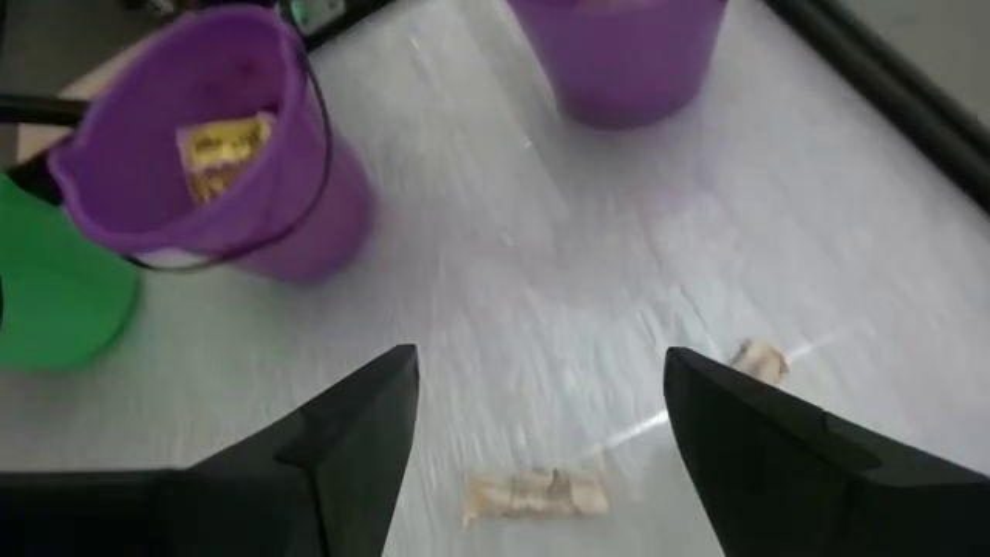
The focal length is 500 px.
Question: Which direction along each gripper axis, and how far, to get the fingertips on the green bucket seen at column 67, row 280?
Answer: Left: 33.2 cm, down: 7.4 cm, forward: 25.0 cm.

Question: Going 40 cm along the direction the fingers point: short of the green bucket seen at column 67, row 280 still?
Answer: No.

